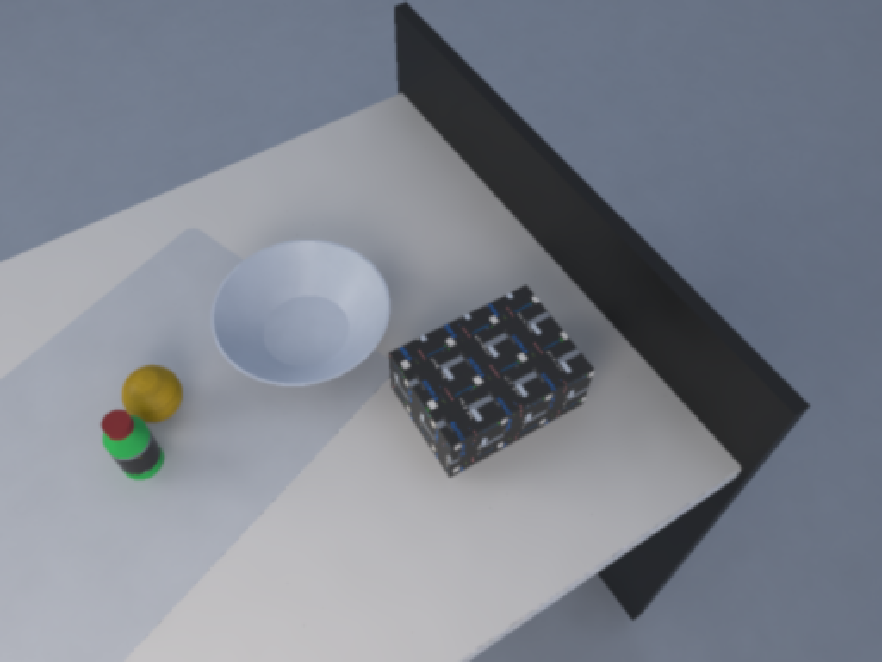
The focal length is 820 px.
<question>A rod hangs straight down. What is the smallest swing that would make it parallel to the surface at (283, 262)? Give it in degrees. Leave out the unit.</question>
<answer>46</answer>
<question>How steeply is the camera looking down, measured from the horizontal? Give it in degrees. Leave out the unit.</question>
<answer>57</answer>
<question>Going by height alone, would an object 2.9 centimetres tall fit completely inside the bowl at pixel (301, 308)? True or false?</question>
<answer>true</answer>
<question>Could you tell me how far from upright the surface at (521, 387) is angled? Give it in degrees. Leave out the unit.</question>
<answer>90</answer>
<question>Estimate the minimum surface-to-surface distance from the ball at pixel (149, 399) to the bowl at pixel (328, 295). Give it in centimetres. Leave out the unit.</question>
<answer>5.7</answer>
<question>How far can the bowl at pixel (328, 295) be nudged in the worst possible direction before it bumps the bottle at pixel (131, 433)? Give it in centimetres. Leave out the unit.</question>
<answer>11.2</answer>
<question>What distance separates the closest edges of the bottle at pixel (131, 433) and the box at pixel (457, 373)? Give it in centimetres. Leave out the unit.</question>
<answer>27.1</answer>
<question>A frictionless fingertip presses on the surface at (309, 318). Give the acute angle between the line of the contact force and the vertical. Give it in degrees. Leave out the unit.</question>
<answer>0</answer>
